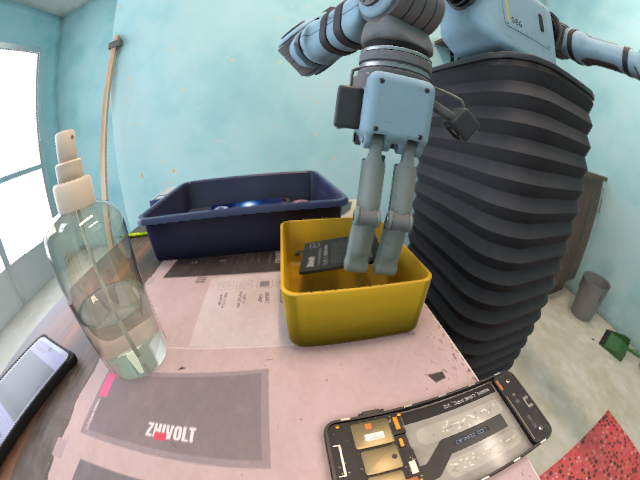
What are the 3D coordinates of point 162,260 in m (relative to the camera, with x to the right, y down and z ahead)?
(-0.233, 0.030, 0.336)

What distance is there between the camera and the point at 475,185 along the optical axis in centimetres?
40.5

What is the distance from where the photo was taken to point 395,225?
0.192 metres

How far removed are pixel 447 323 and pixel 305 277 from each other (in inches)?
15.14

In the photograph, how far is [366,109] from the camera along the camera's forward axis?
169mm

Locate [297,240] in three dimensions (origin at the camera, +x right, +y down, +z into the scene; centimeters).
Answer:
(-2.8, 0.1, 31.9)

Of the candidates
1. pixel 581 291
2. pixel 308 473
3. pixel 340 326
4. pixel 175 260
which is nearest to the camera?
pixel 308 473

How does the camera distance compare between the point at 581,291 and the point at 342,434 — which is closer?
the point at 342,434

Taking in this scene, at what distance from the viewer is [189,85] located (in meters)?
1.020

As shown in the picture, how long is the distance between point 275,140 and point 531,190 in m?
1.129

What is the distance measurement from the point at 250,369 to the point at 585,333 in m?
1.907

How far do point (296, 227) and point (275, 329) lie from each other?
0.429ft

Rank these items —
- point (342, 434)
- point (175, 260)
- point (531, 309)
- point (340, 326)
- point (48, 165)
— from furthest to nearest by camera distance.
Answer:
point (48, 165)
point (531, 309)
point (175, 260)
point (340, 326)
point (342, 434)

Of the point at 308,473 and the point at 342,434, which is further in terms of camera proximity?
the point at 342,434

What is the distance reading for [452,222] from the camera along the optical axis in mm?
491

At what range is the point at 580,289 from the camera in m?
1.060

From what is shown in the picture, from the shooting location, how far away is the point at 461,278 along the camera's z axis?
0.467m

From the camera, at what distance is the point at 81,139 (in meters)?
1.651

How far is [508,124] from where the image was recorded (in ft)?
0.991

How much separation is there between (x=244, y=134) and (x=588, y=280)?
234.7 centimetres

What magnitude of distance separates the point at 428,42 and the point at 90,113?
2.862 m

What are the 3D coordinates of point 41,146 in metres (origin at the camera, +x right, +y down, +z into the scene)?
(-2.609, -0.876, 1.311)
